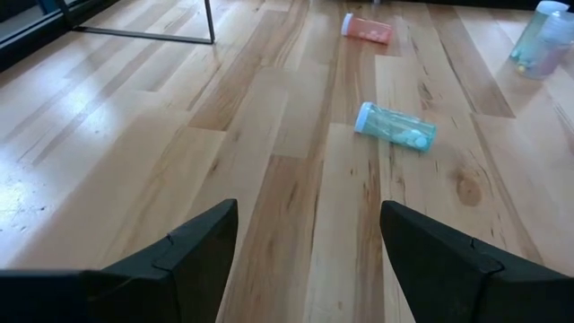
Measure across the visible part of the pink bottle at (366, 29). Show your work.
True span ≈ 6.4 cm
Opposite edges: (342, 23), (390, 35)
Apparent span = √((390 - 342)² + (35 - 23)²) = 49 px
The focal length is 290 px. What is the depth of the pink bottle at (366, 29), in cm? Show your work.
Depth = focal length × true span / apparent span = 290 × 6.4 / 49 = 37.9 cm
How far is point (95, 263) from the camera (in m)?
0.176
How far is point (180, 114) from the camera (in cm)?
27.1
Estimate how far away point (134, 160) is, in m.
0.232
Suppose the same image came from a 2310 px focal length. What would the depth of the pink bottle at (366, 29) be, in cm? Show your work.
Depth = focal length × true span / apparent span = 2310 × 6.4 / 49 = 301.7 cm
